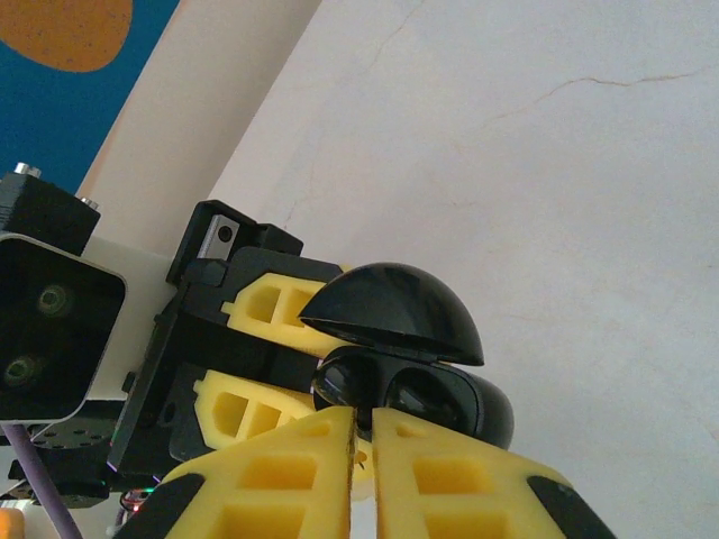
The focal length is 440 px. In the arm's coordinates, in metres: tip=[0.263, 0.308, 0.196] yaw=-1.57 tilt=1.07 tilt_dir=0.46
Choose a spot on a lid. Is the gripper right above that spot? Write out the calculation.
Lid: at (396, 309)
Going straight down, the gripper lands at: (586, 457)
Gap right in the picture ~ 0.016 m (measured in the arm's xy plane; from this camera angle, the point appears left of the landing spot)
Gap up in the picture ~ 0.020 m
Picture right, in the arm's axes = (cos(yaw), sin(yaw)) = (cos(-1.57), sin(-1.57)) = (0.001, -1.000)
Picture up, in the arm's axes = (-sin(yaw), cos(yaw)) = (1.000, 0.001)
Move = gap right * picture right + gap up * picture up = 0.016 * (0.001, -1.000) + 0.020 * (1.000, 0.001) = (0.020, -0.016) m
New position = tip + move = (0.263, 0.308) + (0.020, -0.016) = (0.283, 0.292) m
Length of the move = sqrt(0.020**2 + (-0.016)**2) = 0.026 m
Lined up (within 0.02 m)? 0.026 >= 0.02, so no
